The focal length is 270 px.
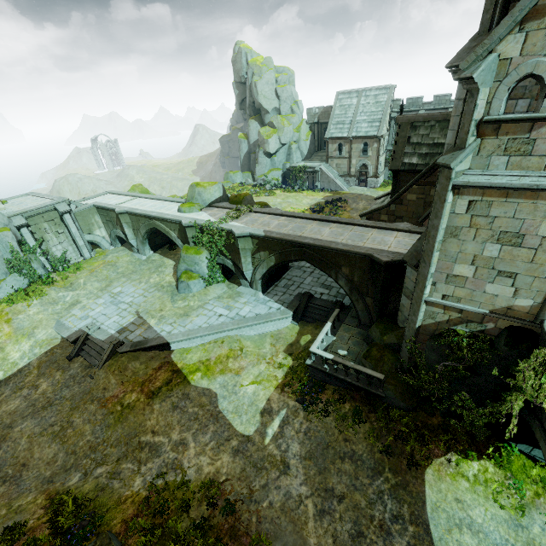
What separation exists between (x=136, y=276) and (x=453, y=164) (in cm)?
2422

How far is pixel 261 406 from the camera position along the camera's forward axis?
14070 millimetres

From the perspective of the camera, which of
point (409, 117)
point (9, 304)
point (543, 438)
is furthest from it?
point (9, 304)

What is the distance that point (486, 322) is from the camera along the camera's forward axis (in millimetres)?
10062

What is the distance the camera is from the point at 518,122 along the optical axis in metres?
7.21

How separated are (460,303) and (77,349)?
71.0ft

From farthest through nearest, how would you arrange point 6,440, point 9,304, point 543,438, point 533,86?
point 9,304, point 6,440, point 533,86, point 543,438

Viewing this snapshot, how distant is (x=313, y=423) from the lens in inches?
510

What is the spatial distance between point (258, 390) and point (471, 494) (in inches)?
377

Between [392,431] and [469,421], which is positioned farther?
[392,431]

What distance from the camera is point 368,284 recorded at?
14922 millimetres

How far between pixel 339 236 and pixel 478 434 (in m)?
11.0

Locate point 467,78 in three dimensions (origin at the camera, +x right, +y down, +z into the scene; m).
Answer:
(5.06, -5.08, 7.12)

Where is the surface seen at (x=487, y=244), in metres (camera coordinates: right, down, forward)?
(6.94, -0.93, 8.84)

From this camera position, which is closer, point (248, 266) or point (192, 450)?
point (192, 450)

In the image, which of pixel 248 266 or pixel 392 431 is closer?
pixel 392 431

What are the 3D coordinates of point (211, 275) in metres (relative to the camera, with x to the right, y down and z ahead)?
(-4.82, 0.23, 21.27)

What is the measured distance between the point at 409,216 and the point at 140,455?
21.4m

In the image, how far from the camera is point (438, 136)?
57.5ft

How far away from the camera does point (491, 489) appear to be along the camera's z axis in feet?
32.9

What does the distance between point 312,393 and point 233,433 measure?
4321 mm

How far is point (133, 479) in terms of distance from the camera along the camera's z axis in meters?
12.0

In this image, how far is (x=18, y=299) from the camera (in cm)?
2041
